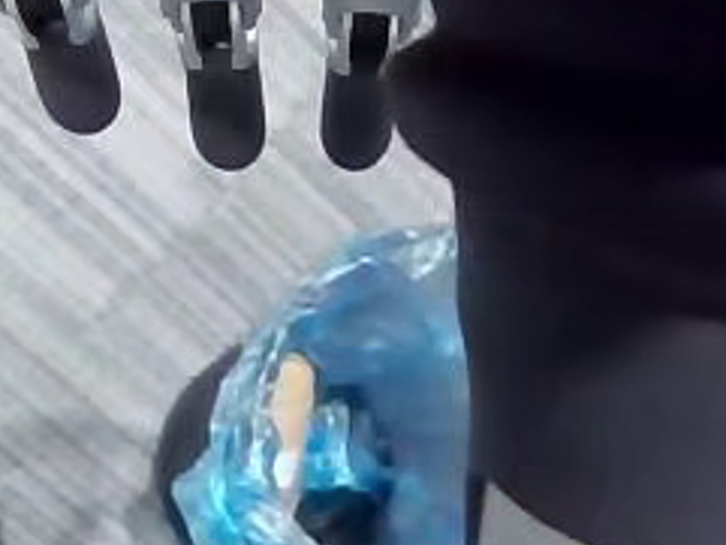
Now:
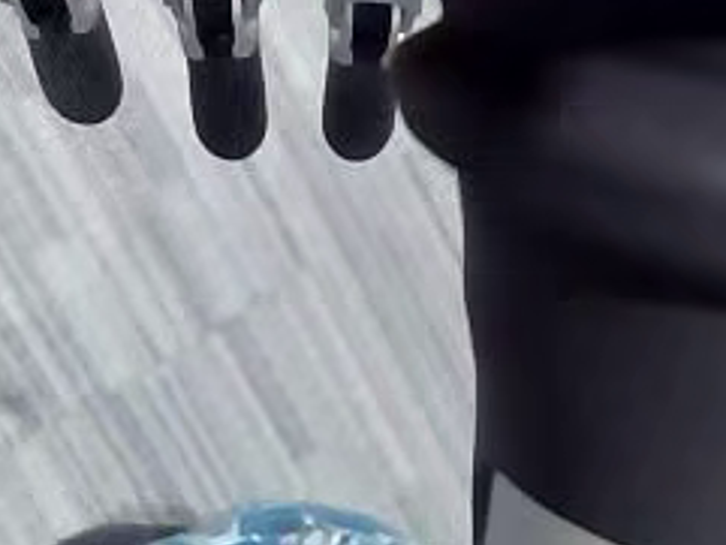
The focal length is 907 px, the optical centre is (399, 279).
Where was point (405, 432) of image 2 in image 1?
hidden
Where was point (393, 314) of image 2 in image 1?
hidden
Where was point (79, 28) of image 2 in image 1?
on the gripper
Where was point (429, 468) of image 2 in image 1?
hidden
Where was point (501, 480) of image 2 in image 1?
on the gripper
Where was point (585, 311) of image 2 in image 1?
on the gripper
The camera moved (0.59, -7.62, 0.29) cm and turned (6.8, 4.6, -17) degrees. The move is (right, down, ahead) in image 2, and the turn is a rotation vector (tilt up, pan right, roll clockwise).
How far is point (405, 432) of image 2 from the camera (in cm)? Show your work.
In image 1: hidden, so can't triangulate
Estimated depth ≈ 72.8 cm
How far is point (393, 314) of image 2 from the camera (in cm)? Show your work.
In image 1: hidden, so can't triangulate
Estimated depth ≈ 73.6 cm
